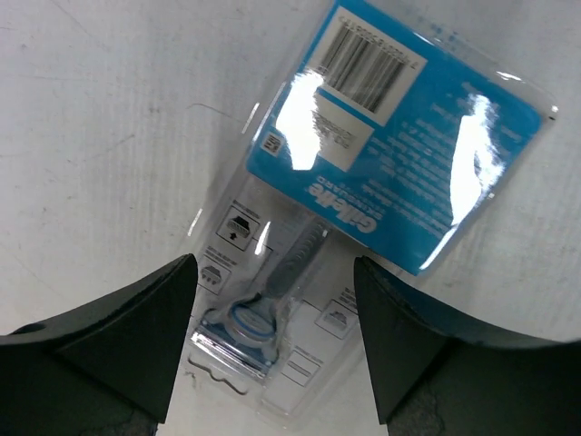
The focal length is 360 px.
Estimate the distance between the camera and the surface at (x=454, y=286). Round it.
Approximately 16 cm.
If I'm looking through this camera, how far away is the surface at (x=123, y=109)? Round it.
Looks like 16 cm.
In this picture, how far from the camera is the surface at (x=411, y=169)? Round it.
Maybe 13 cm.
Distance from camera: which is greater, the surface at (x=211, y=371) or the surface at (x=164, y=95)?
My answer is the surface at (x=211, y=371).
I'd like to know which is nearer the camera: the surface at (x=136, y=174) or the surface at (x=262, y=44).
That would be the surface at (x=262, y=44).
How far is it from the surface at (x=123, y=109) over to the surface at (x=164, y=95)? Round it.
~2 cm
